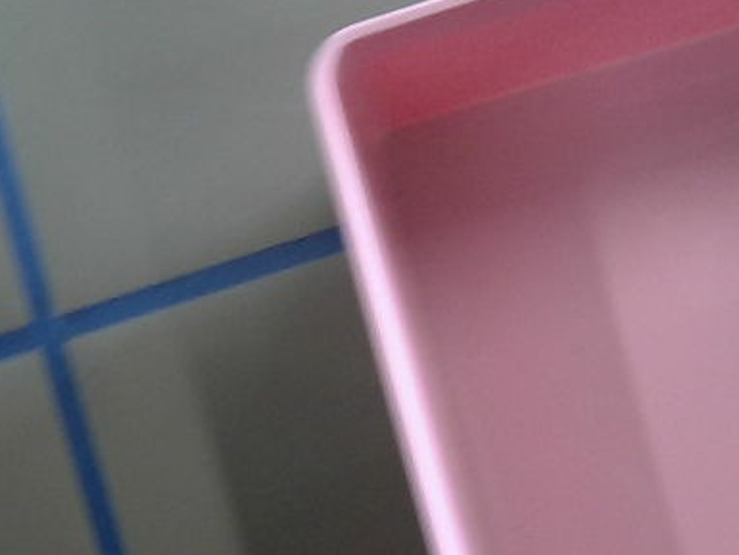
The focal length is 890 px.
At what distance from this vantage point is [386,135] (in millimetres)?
329

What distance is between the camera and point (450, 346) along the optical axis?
0.327 meters

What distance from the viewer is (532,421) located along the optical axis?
1.069 ft

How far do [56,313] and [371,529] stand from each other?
0.144m

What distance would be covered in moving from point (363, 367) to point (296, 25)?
0.430 ft

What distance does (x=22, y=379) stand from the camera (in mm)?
343

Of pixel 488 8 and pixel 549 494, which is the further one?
pixel 549 494

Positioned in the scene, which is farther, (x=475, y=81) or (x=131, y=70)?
(x=131, y=70)

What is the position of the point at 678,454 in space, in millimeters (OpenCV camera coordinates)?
(113, 65, 323)

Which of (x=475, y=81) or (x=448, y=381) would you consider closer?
(x=475, y=81)

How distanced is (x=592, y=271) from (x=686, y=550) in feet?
0.352

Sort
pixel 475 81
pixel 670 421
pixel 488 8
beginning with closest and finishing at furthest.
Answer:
pixel 488 8
pixel 475 81
pixel 670 421

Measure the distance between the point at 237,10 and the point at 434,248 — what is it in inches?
4.61

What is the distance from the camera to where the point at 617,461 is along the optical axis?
325 mm

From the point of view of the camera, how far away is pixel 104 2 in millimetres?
342

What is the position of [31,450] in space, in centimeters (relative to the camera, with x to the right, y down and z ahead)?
(-12.7, 6.5, 34.3)

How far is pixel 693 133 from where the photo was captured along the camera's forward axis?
32.3 centimetres

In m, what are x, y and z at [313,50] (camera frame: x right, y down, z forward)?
(-0.021, -0.085, 0.337)

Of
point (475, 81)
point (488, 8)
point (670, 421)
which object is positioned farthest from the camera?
point (670, 421)

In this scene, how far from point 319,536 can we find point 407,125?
0.157 m

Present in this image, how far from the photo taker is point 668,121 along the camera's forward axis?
1.063 feet

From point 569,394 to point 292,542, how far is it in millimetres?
117

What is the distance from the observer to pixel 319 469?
1.103 ft
